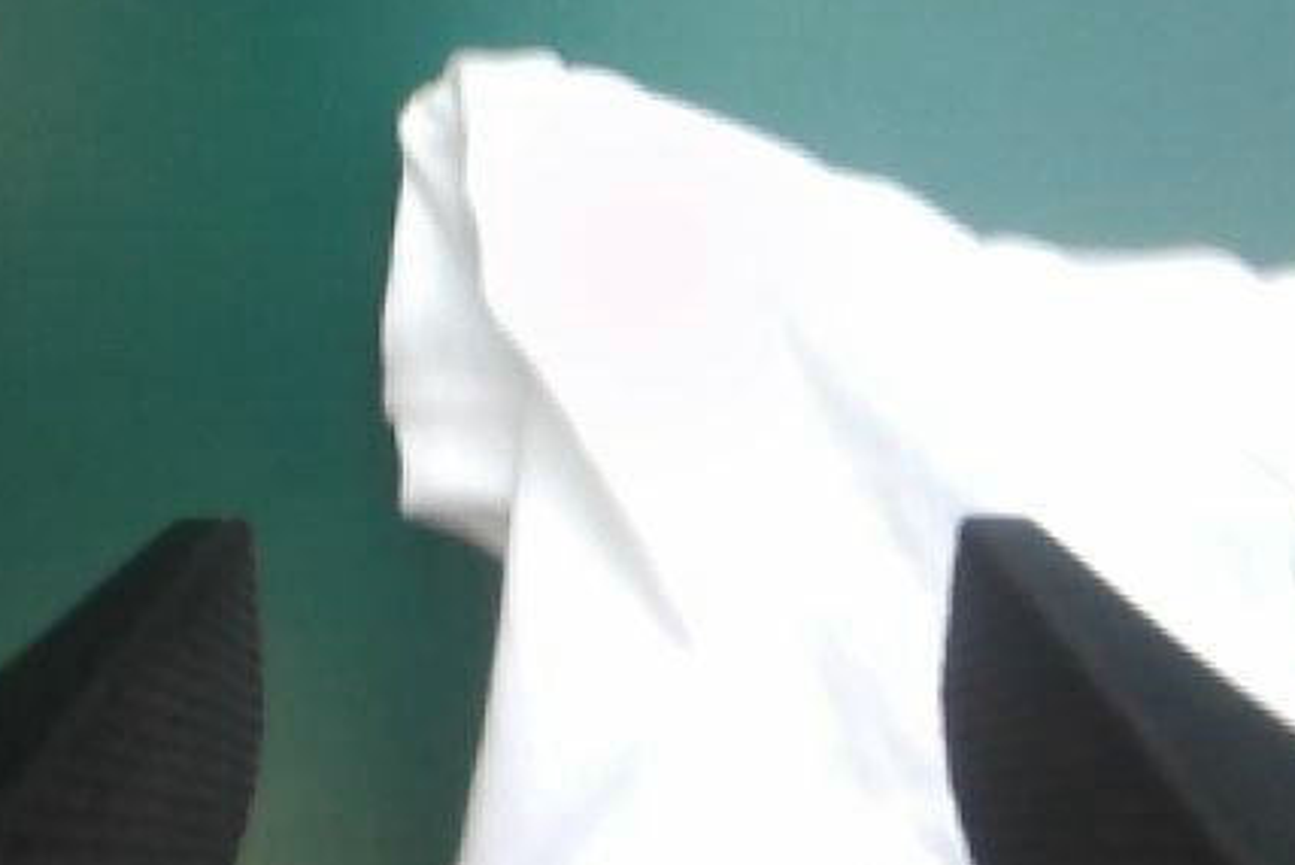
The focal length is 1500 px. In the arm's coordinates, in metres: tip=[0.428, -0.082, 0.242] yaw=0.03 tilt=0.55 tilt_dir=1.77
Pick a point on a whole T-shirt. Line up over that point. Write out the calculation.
Whole T-shirt: at (714, 380)
Where the gripper would land: (693, 554)
Offset right in the image ≈ 0.005 m
Offset up in the image ≈ 0.030 m
Image right, in the arm's axes = (cos(yaw), sin(yaw)) = (cos(0.03), sin(0.03)) = (1.000, 0.030)
Image up, in the arm's axes = (-sin(yaw), cos(yaw)) = (-0.030, 1.000)
Move = offset right · image right + offset up · image up = 0.005 · (1.000, 0.030) + 0.030 · (-0.030, 1.000) = (0.004, 0.030) m
Target = tip + move = (0.428, -0.082) + (0.004, 0.030) = (0.432, -0.052) m
Distance to move = √(0.004² + 0.030²) = 0.030 m
Lined up before the move (within 0.02 m)? 0.030 ≥ 0.02, so no
